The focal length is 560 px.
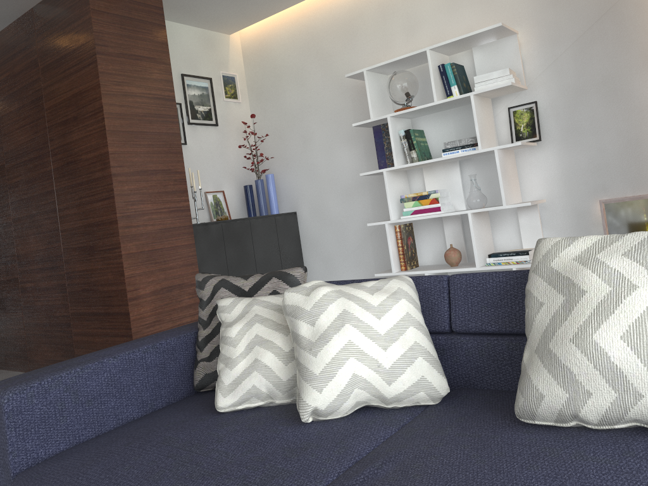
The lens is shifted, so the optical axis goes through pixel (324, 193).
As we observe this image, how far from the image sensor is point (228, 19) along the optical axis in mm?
4595

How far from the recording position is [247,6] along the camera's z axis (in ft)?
14.3

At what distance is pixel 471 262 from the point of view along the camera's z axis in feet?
12.5

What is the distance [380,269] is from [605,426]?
3177 mm

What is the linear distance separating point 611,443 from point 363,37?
3615 mm

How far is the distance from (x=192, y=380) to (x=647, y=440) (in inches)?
54.0

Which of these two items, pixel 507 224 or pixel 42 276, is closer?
pixel 507 224

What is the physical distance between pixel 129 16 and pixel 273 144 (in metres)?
1.66

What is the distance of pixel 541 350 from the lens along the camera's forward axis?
1218mm

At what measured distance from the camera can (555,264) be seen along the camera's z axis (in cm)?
132

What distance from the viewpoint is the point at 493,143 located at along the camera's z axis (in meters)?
3.58

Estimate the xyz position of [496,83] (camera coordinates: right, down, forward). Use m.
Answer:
(1.05, -0.67, 3.39)

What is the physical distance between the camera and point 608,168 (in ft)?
10.7

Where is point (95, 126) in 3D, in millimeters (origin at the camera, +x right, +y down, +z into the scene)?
(-1413, -413, 3451)

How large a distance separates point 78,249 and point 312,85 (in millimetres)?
2166

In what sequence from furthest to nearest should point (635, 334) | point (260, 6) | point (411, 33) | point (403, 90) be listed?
1. point (260, 6)
2. point (411, 33)
3. point (403, 90)
4. point (635, 334)

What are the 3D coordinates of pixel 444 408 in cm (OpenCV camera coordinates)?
(31, 55, 142)

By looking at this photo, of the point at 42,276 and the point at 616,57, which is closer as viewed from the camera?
the point at 616,57

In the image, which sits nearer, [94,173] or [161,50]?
[94,173]

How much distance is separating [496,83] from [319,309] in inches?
93.0

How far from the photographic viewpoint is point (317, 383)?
55.4 inches

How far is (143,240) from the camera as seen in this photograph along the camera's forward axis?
11.4ft

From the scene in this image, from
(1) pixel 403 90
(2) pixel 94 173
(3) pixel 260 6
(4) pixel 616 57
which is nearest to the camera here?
(4) pixel 616 57
